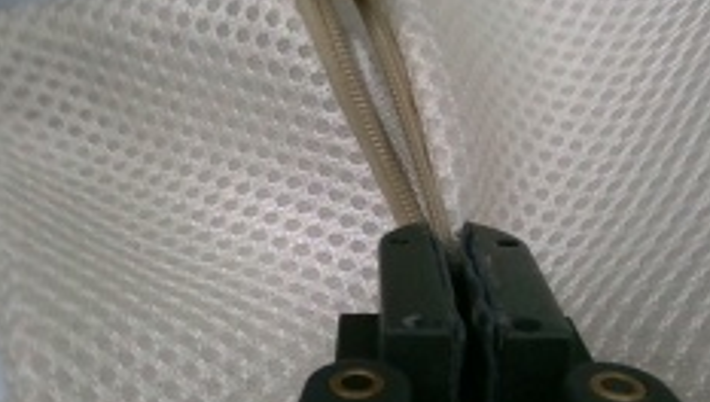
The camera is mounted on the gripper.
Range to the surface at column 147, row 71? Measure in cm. 10.7 centimeters
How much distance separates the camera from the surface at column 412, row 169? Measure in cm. 9.9 centimeters
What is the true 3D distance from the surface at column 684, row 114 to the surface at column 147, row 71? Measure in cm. 9.0 centimeters
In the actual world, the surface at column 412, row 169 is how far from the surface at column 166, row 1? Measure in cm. 4.5 centimeters
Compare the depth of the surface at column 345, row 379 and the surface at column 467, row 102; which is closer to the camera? The surface at column 345, row 379
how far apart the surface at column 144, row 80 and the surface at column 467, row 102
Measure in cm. 5.3 centimeters
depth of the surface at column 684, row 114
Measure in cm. 11.3 centimeters
